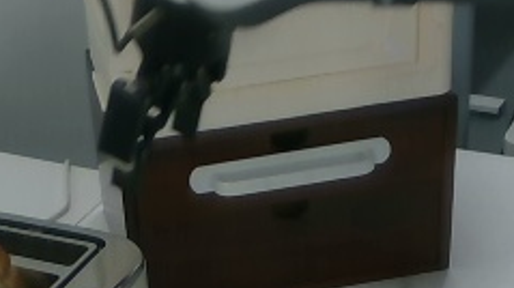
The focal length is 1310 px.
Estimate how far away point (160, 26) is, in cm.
92.0
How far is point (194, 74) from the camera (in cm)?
98.5
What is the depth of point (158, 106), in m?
0.972
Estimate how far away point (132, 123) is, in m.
0.938
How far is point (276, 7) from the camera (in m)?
0.748
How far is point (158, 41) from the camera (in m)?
0.928
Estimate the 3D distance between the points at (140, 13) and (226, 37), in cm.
6.4
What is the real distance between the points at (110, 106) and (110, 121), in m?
0.012
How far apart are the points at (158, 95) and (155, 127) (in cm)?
2.6
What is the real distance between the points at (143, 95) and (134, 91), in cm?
0.8
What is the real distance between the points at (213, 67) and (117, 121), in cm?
14.0
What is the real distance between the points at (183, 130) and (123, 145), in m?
0.120
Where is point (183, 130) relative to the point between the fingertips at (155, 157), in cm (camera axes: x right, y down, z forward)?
2.3, -2.5, 2.7
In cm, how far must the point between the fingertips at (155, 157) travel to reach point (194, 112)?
5.0
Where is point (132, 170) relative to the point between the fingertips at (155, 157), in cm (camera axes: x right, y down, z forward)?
-1.8, 1.4, -5.1
